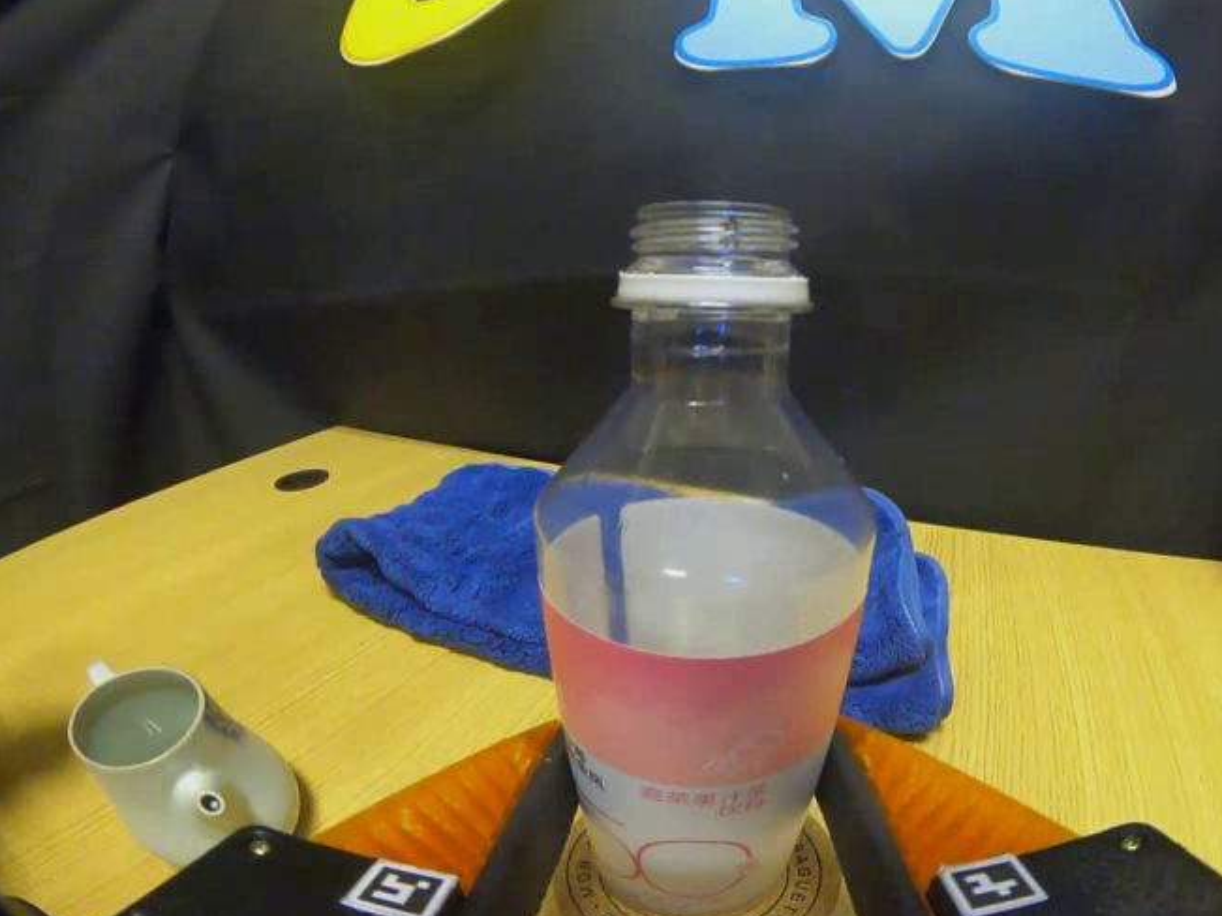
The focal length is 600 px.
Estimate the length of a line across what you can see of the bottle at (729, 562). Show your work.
Physical size: about 5.4 cm
Edges: (539, 562), (870, 562)
Apparent size = 870 - 539 = 331 px
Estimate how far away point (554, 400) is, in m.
0.505
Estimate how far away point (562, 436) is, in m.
0.517
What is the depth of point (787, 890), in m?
0.144
